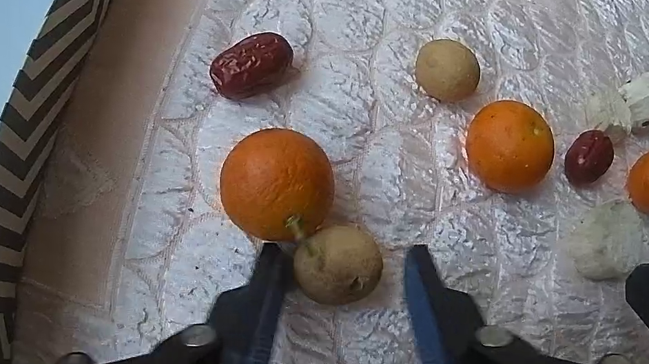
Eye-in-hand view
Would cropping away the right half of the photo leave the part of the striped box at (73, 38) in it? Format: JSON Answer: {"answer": "yes"}
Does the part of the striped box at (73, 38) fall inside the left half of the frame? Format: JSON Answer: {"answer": "yes"}
